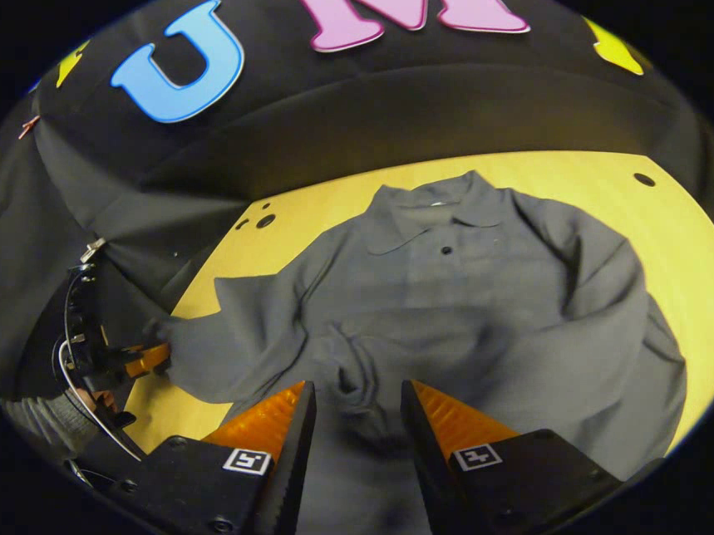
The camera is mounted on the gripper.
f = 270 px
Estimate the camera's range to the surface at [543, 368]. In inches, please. 5.7 in.
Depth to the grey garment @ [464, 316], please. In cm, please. 25.7 cm.
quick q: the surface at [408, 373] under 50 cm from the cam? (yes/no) Yes.
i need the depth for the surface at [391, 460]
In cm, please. 16.4 cm.
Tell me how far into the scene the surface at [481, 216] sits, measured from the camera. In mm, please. 344 mm.
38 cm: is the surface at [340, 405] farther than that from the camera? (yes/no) No.
